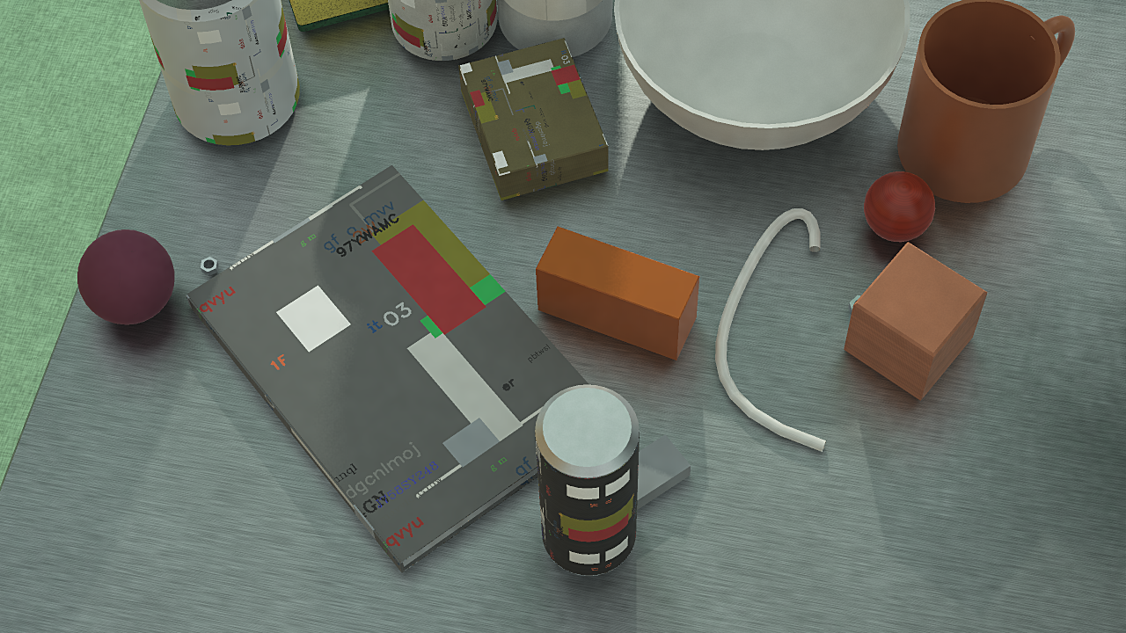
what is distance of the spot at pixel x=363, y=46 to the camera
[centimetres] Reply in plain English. Roughly 128.0cm from the viewpoint.
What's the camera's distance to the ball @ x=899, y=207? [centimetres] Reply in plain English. About 116.1cm from the camera.
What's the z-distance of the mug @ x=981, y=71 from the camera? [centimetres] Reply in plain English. 122.1cm from the camera.
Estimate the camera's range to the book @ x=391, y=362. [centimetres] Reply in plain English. Roughly 114.3cm from the viewpoint.
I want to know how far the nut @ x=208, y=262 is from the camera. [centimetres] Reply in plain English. I'd estimate 119.4cm.
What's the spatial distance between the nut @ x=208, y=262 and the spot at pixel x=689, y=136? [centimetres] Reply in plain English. Roughly 31.2cm in a straight line.
